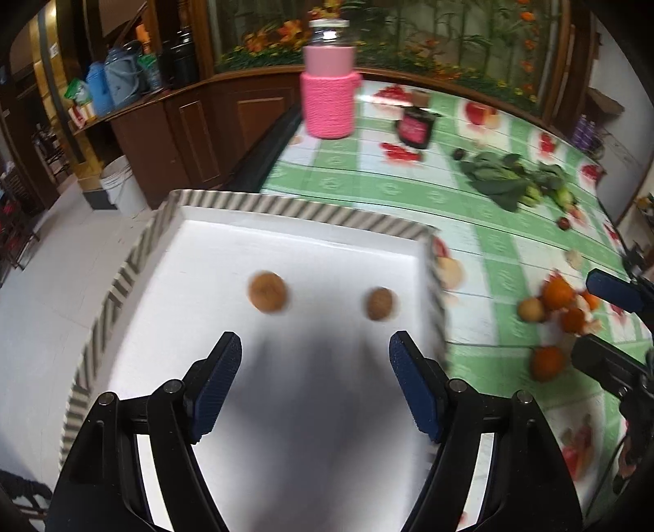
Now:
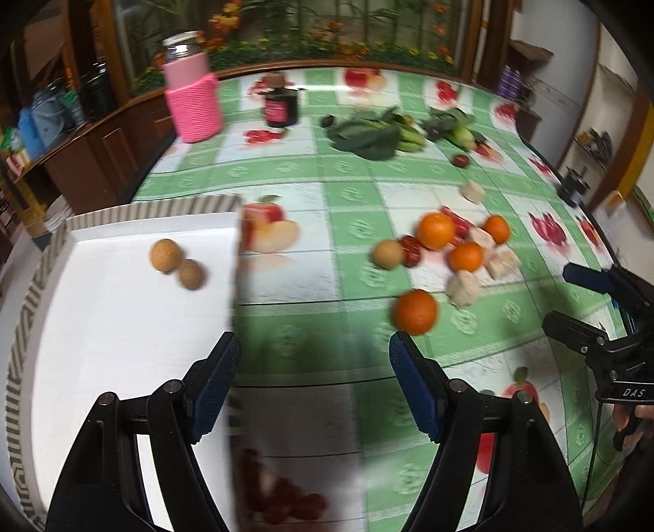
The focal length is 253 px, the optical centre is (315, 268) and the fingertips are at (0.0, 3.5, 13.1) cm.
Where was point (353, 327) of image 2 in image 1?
[505, 371]
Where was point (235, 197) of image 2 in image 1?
[425, 228]
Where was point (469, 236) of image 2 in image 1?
[576, 302]
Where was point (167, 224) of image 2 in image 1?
[331, 232]
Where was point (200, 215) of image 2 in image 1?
[379, 234]
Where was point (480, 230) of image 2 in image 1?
[582, 297]
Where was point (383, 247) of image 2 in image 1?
[529, 304]
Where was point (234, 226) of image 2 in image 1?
[420, 256]
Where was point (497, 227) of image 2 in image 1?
[591, 296]
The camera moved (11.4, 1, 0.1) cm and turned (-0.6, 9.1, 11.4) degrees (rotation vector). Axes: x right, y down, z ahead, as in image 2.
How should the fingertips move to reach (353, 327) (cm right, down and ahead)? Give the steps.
In image 1: (505, 371)
Lens distortion: too large to triangulate
Depth by eye ≈ 16.9 cm
Right of the camera = (x - centre x) · depth / focal length = (353 - 315) · 16.9 / 253 = 2.5 cm
Down from the camera = (y - centre y) · depth / focal length = (327 - 268) · 16.9 / 253 = 3.9 cm
From the fingertips = (right, down, depth) - fingertips = (2.5, 3.9, 16.9) - (0.0, 3.5, 13.1) = (2.5, 0.4, 3.8) cm
Between the fingers? no
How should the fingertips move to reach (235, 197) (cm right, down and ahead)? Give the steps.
In image 1: (425, 228)
Lens distortion: too large to triangulate
Depth by eye ≈ 19.5 cm
Right of the camera ≈ -6.6 cm
Down from the camera ≈ -5.9 cm
From the fingertips = (right, down, depth) - fingertips = (-6.6, -5.9, 19.5) - (0.0, 3.5, 13.1) = (-6.6, -9.4, 6.4) cm
Between the fingers? no
